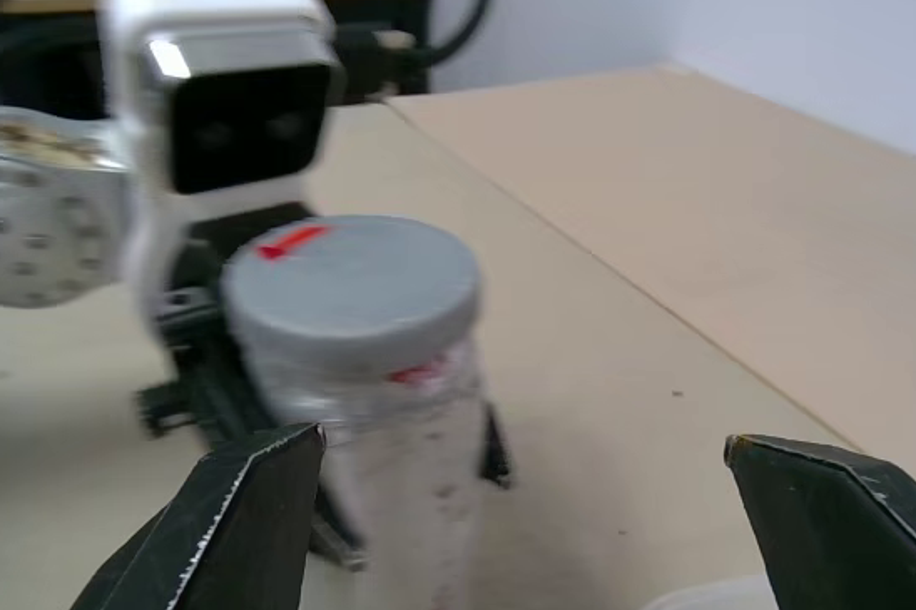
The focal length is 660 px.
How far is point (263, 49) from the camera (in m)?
0.142
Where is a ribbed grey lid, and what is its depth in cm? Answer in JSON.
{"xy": [345, 294], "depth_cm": 12.4}
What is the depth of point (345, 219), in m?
0.147
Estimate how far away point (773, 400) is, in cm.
31.9
